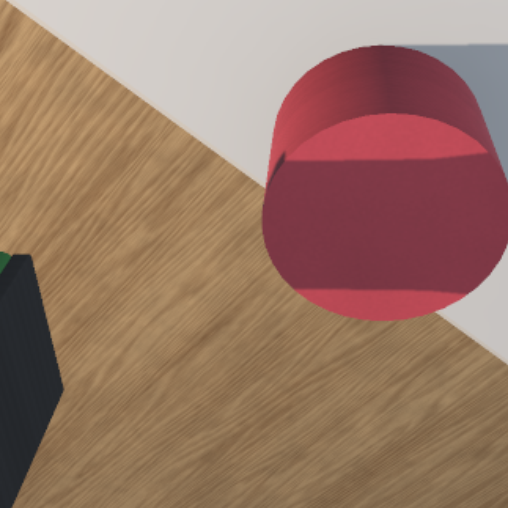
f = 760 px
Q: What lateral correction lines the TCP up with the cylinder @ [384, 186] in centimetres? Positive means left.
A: -0.7
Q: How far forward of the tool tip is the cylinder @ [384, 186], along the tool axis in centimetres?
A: 2.4
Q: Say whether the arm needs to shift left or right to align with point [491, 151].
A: right
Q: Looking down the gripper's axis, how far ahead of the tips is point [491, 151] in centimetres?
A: 2.6
